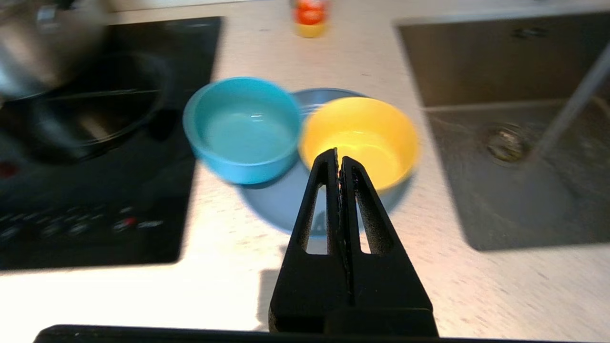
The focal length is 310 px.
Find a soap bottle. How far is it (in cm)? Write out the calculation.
Pixel: (308, 25)
Edge pixels: (293, 18), (327, 18)
Span in pixels = 327 - 293 = 34 px
Physical span ~ 5.3 cm
Depth = focal length * physical span / span in pixels = 310 * 5.3 / 34 = 48.3 cm
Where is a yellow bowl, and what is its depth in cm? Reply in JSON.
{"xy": [359, 125], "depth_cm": 35.7}
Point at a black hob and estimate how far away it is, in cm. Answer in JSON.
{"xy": [94, 196], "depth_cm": 34.8}
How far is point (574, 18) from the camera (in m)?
0.508
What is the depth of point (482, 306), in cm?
26.6
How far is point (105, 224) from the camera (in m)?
0.330
